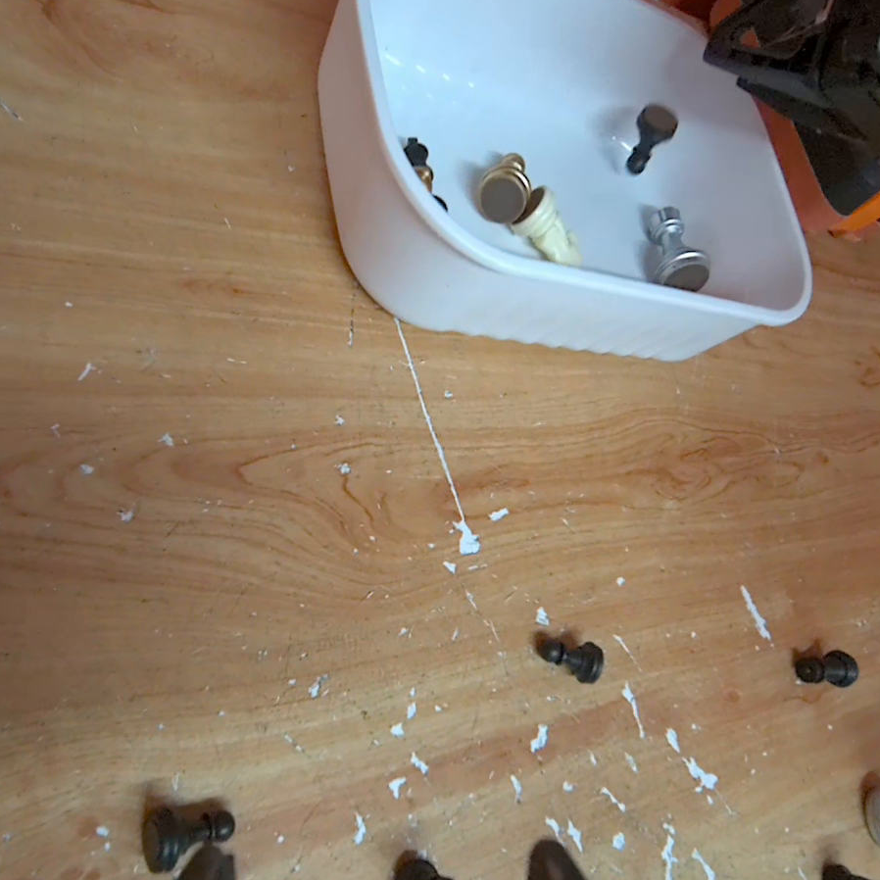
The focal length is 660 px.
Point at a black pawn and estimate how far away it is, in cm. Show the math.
Position in the image: (173, 832)
Opposite edges: (143, 840), (226, 840)
Apparent span = 226 - 143 = 83 px
Actual span ≈ 2.3 cm
Distance from the camera = focal length · actual span / apparent span = 660 · 2.3 / 83 = 18.3 cm
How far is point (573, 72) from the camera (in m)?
0.349
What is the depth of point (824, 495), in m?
0.396
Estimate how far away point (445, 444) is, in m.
0.275
